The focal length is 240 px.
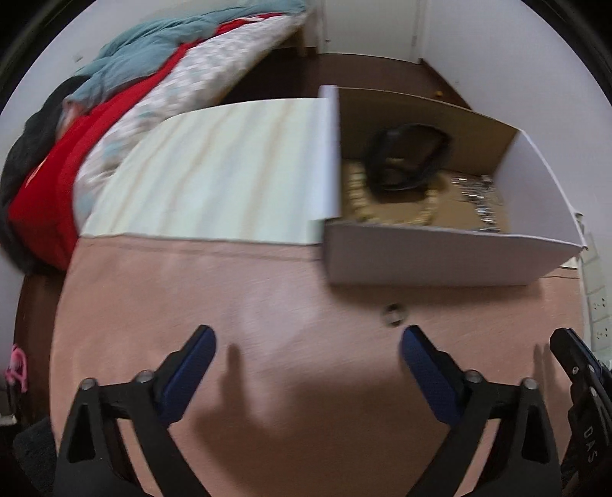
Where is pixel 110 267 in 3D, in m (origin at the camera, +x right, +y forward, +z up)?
(-0.184, 0.161, -0.008)

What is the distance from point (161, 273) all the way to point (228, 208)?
0.076 m

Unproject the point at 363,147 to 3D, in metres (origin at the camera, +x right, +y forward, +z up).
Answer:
(0.047, 0.177, 0.093)

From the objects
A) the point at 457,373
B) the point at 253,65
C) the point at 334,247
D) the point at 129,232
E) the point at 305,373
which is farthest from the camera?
the point at 253,65

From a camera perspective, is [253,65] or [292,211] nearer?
[292,211]

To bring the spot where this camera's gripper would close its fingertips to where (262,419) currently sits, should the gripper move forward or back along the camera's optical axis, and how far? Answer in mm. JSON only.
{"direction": "back", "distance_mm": 18}

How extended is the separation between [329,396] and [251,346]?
55 mm

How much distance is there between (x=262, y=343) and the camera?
13.3cm

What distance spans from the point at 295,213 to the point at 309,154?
70 millimetres

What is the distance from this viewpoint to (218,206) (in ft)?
0.590

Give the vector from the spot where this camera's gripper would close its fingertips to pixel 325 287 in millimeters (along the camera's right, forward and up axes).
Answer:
(11, 16, 17)

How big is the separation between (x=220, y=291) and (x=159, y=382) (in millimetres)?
91

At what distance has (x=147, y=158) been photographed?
22.6 cm

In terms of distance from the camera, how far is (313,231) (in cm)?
16.4

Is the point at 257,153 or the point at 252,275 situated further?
the point at 257,153

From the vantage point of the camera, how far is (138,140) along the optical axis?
254 millimetres

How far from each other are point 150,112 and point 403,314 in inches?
17.76

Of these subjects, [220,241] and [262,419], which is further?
[220,241]

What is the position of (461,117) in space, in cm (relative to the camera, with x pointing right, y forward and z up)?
(12.2, 13.2, 11.3)

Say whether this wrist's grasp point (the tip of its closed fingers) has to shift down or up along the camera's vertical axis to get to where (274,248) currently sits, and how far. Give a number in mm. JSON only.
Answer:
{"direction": "up", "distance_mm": 42}

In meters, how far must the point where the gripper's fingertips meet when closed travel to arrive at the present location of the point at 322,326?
0.012

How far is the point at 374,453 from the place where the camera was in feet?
0.324

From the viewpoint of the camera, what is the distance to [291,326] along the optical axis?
137mm

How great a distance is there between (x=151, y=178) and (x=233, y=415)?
0.241 m

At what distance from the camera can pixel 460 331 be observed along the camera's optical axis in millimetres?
126

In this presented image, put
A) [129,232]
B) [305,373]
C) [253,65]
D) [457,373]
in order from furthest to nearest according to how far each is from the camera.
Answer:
[253,65] → [129,232] → [305,373] → [457,373]

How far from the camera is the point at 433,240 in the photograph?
8.5 centimetres
